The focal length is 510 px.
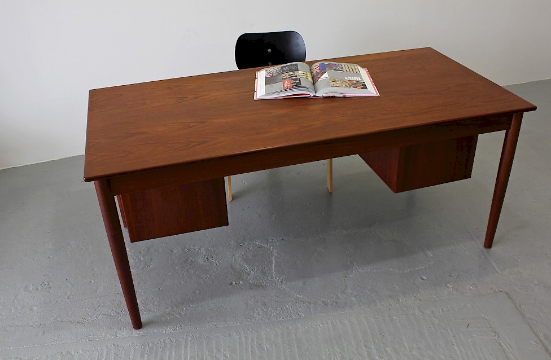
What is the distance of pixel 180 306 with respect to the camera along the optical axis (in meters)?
2.04

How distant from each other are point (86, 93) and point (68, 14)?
468 mm

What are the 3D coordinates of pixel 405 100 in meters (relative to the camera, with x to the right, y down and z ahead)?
(0.50, -0.30, 1.95)

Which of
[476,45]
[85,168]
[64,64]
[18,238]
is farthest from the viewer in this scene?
[476,45]

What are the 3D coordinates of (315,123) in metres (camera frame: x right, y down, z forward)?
(0.14, -0.20, 1.81)

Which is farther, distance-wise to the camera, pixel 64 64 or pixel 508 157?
pixel 64 64

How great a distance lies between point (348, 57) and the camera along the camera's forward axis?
2.47 m

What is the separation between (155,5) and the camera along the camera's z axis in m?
3.04

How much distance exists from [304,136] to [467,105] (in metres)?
0.65

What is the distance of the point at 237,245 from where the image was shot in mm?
2354

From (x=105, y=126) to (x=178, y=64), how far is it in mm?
1451

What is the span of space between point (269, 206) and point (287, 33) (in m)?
0.88

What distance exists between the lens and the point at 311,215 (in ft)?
8.28

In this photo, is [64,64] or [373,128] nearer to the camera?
[373,128]

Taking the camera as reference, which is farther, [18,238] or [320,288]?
[18,238]

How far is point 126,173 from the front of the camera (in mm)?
1586

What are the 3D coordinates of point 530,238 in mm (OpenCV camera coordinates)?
(1130, 261, 2264)

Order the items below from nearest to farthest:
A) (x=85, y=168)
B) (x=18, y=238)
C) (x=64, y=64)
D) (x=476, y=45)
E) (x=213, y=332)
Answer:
(x=85, y=168), (x=213, y=332), (x=18, y=238), (x=64, y=64), (x=476, y=45)

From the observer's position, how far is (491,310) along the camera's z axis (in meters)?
1.92

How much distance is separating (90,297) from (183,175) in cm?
80

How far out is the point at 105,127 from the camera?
189 cm

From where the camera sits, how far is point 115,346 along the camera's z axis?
6.13 feet

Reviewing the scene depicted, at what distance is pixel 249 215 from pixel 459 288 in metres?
1.04
